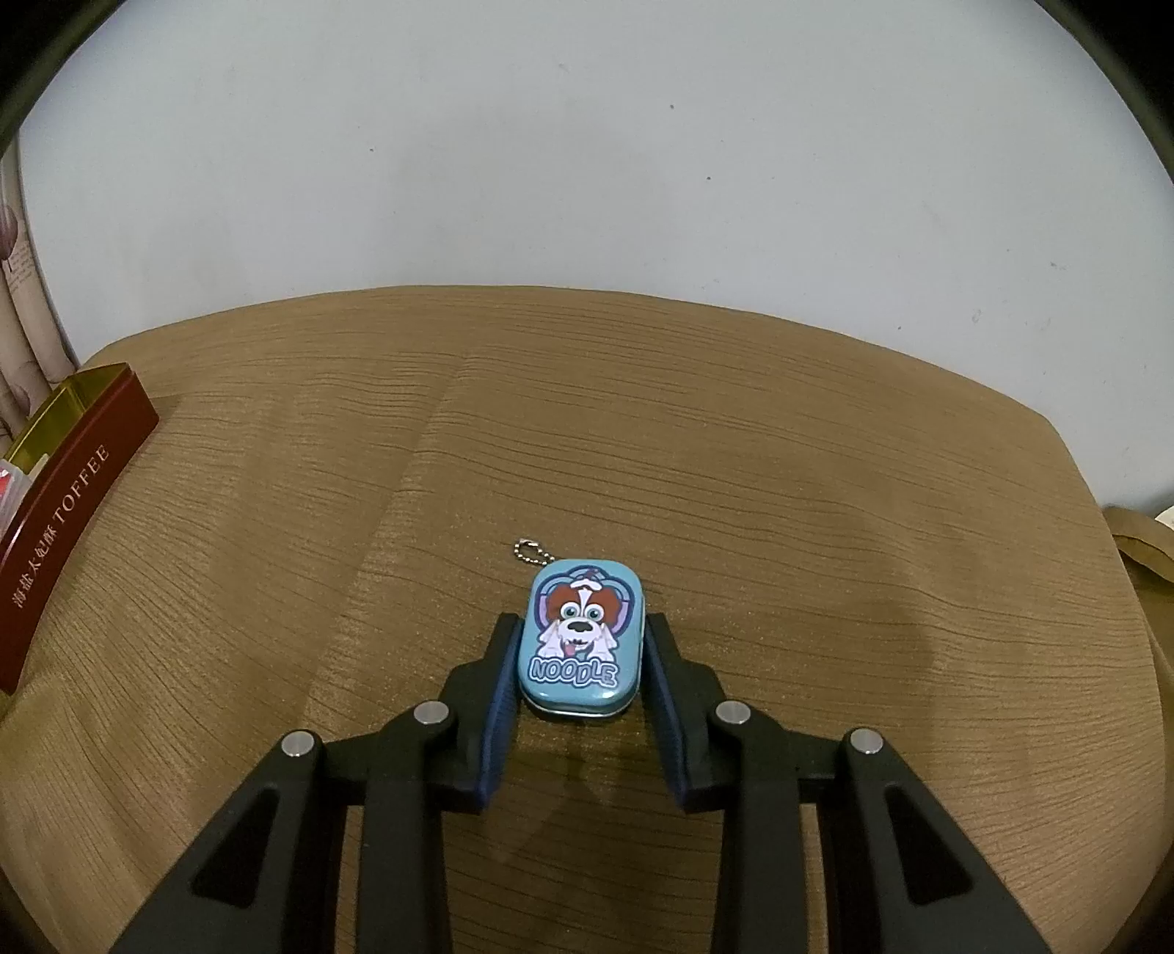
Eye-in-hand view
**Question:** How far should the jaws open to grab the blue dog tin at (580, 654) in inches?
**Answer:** 1.1in

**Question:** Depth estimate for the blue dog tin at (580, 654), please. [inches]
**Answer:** 4.0in

